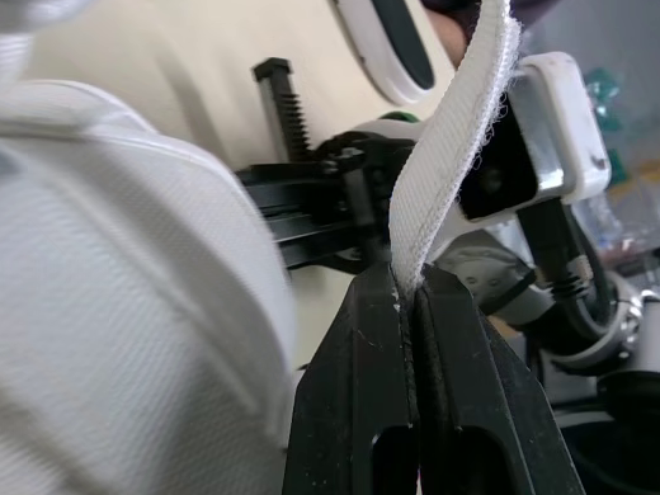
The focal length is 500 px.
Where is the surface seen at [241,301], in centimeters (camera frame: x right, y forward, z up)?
(-1.5, 8.6, -0.9)

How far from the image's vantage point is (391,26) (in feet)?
1.200

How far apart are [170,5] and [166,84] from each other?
0.045m

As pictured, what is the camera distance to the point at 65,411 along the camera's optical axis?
0.063 m

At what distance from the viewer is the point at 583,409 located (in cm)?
31.3

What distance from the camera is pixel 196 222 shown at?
0.089 m

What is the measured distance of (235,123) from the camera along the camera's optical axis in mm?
232

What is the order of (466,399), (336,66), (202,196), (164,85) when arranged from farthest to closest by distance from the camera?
1. (336,66)
2. (164,85)
3. (202,196)
4. (466,399)

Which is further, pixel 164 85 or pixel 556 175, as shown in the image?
pixel 164 85

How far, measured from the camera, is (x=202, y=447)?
0.075 metres

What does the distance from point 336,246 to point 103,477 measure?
0.111m

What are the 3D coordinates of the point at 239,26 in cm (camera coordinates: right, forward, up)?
(-4.8, 26.2, 11.6)

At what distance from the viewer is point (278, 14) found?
30.2 centimetres

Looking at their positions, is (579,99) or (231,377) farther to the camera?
(579,99)

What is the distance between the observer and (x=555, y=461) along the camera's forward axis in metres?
0.056

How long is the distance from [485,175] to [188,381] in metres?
0.119

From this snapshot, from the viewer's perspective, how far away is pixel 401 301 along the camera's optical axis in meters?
0.079

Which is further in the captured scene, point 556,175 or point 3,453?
point 556,175

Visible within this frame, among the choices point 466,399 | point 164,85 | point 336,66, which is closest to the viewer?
point 466,399

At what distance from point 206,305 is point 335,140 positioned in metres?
0.123

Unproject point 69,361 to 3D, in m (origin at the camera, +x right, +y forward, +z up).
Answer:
(-0.033, 0.066, -0.015)

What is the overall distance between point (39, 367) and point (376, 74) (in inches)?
13.38

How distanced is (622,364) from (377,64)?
255 millimetres
